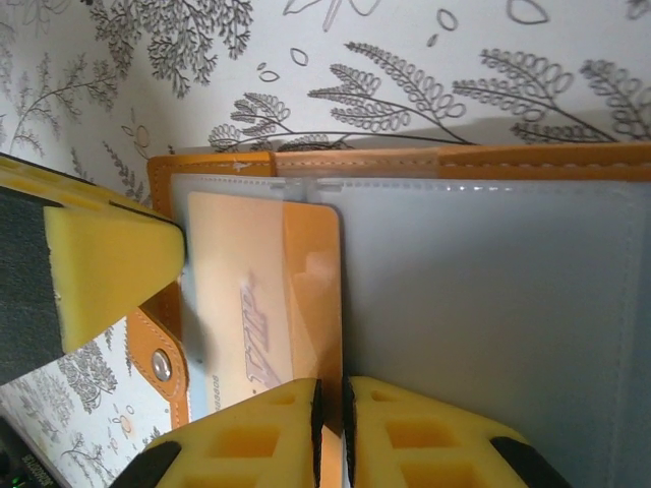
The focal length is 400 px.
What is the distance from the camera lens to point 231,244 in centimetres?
10.5

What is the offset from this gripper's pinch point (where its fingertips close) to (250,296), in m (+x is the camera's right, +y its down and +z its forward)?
(-0.021, -0.022, 0.010)

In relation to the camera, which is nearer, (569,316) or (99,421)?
(569,316)

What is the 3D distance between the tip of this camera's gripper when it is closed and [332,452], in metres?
0.014

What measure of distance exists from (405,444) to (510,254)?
3.9 centimetres

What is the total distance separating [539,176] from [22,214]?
0.331 ft

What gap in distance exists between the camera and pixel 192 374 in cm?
13.0

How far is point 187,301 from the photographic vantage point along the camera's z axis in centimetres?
12.4

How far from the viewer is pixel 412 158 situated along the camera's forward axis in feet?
0.253

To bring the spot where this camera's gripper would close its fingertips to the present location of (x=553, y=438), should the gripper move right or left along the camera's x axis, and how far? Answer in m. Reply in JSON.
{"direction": "right", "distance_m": 0.036}

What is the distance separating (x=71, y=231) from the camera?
0.088m

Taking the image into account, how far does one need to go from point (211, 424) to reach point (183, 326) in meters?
0.065

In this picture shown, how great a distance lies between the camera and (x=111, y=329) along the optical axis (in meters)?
0.181

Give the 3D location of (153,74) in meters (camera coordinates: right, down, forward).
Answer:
(-0.056, -0.054, 0.125)

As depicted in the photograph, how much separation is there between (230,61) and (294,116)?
2.6 cm

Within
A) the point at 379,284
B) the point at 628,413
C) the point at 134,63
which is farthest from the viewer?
the point at 134,63

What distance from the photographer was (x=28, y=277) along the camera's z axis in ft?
0.283

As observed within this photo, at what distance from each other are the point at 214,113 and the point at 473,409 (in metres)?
0.097

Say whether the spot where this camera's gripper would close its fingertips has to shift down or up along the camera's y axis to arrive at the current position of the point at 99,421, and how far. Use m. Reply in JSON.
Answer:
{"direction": "down", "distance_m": 0.062}

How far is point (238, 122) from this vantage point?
0.107 m

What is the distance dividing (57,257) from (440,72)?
90mm

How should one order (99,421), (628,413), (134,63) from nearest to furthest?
(628,413)
(134,63)
(99,421)

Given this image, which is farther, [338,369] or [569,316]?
[338,369]

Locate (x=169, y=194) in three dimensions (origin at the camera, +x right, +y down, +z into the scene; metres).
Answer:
(-0.049, -0.015, 0.123)

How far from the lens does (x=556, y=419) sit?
64 mm

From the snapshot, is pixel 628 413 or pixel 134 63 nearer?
pixel 628 413

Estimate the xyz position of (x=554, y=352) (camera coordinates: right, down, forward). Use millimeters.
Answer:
(36, 17, 63)
